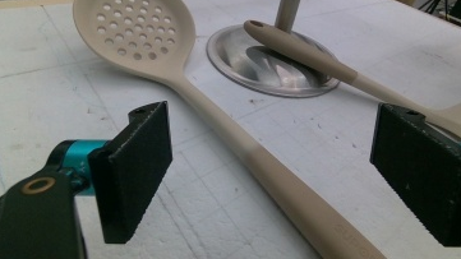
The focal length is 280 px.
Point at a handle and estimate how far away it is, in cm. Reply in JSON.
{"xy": [289, 45], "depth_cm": 27.2}
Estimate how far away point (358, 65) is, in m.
0.323
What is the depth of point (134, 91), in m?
0.225
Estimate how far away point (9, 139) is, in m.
0.172
